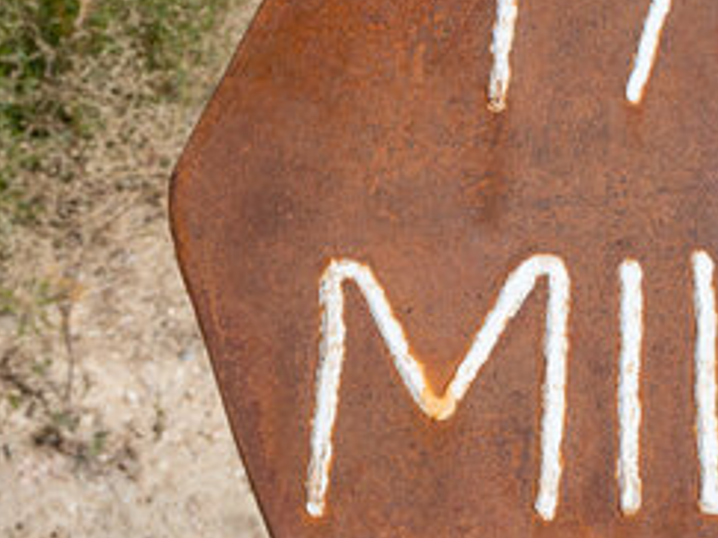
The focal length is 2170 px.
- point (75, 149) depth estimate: 741 mm
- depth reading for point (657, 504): 441 mm
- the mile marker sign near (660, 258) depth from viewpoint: 454 mm
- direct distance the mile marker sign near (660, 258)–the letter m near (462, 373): 48 mm
